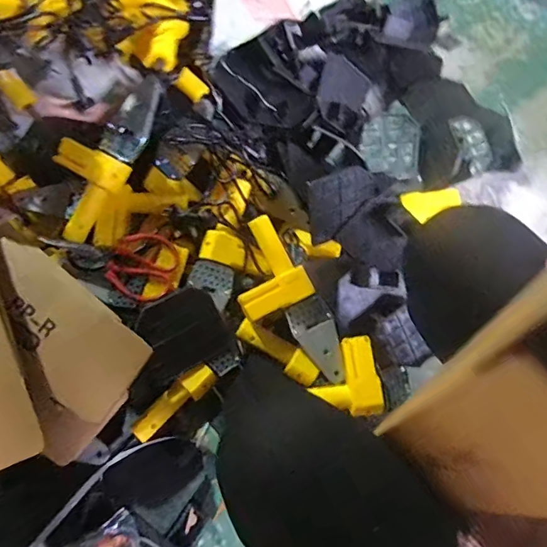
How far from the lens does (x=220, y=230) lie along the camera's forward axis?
744 millimetres

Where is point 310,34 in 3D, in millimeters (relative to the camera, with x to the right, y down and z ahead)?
(73, -472, 916)

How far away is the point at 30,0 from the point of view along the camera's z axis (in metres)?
0.630

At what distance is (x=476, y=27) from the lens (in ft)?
3.516

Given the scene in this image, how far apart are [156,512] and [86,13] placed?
0.727m

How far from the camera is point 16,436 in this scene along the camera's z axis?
1.822 feet

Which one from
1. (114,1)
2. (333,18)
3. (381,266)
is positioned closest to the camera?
(114,1)

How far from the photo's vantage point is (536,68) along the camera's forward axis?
3.367 feet

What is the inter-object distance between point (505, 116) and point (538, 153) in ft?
0.371

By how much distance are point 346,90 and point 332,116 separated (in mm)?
87

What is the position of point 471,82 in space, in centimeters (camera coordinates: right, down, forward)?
(44.3, -42.6, 103.6)

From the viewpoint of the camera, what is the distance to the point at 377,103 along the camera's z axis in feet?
3.368

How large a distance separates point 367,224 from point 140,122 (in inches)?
15.88

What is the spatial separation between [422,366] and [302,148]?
430 mm

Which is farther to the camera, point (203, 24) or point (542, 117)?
point (542, 117)

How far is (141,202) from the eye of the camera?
0.765 m

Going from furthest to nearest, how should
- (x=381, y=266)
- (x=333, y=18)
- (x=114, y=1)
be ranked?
1. (x=333, y=18)
2. (x=381, y=266)
3. (x=114, y=1)

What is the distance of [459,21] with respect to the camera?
1.063m

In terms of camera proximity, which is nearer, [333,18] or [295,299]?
[295,299]

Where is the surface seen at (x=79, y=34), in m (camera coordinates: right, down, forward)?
(-0.279, -0.344, 0.668)

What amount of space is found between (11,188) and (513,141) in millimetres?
953

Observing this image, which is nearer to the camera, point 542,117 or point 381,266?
point 381,266

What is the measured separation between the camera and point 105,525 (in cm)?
65.6
